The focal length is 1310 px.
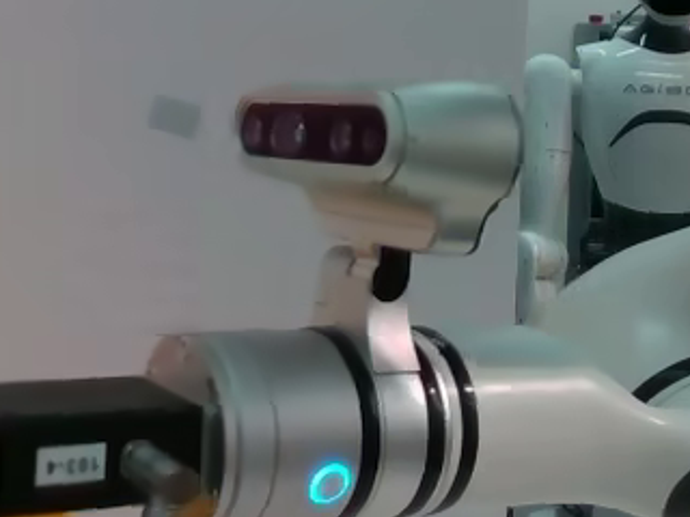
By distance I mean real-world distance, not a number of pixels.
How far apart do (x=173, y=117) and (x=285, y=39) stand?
0.264 ft

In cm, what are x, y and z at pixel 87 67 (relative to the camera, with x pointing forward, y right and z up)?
(77.1, -15.3, 11.3)

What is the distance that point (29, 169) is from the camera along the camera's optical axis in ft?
2.559

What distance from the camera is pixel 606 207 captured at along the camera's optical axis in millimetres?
2322

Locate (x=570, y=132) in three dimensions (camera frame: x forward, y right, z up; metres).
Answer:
(2.319, 0.398, 0.224)

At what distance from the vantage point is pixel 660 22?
2.190 metres

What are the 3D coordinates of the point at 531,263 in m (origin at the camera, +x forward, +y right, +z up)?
(2.345, 0.331, -0.009)

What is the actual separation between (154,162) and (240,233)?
6.7cm

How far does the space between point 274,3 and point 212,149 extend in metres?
0.093

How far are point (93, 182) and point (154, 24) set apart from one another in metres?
0.100

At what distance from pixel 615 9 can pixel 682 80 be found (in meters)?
0.441

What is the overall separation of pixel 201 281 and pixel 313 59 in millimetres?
146

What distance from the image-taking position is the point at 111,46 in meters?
0.768

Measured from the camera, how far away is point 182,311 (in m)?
0.773

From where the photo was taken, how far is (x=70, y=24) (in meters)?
0.771

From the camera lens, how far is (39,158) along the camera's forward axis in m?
0.779

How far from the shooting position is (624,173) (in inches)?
89.57

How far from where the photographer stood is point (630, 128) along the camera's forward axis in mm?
2240
